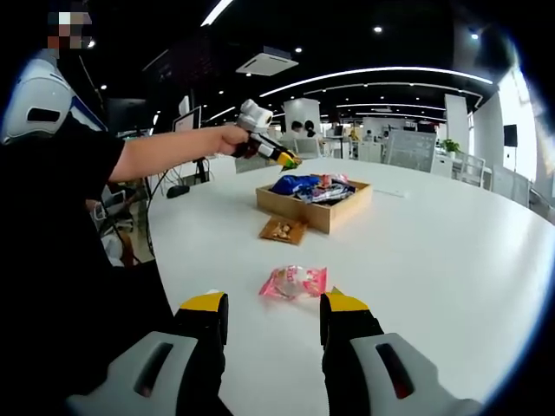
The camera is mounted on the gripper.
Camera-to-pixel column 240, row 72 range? ~287.4 centimetres.
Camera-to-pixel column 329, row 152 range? ~345.0 centimetres.
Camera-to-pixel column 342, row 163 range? ~99.1 centimetres.
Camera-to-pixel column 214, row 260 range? ~25.4 centimetres.
